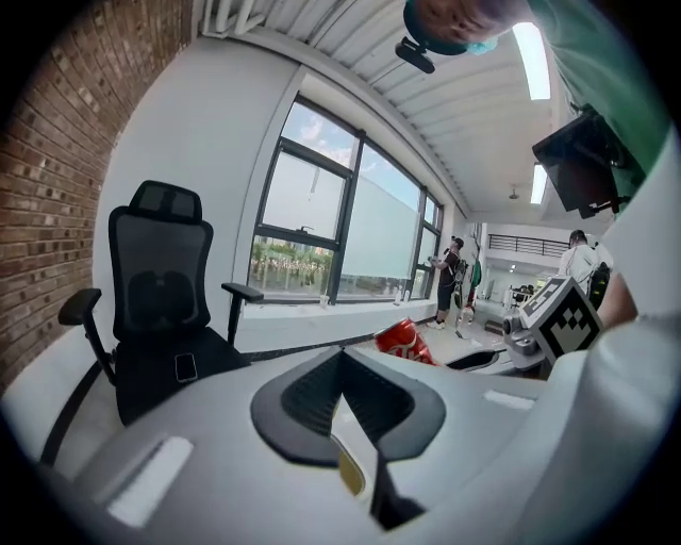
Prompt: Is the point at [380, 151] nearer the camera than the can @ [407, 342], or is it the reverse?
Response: the can @ [407, 342]

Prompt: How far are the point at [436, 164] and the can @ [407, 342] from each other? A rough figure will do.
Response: 301 cm

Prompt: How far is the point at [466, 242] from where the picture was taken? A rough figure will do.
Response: 269 cm

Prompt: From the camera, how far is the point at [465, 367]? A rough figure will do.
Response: 16 cm

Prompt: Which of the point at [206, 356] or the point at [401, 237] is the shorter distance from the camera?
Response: the point at [206, 356]

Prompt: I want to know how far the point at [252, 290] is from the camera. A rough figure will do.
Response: 62 cm

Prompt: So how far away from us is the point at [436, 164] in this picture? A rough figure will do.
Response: 206 cm

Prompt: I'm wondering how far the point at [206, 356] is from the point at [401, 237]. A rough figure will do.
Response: 259 cm

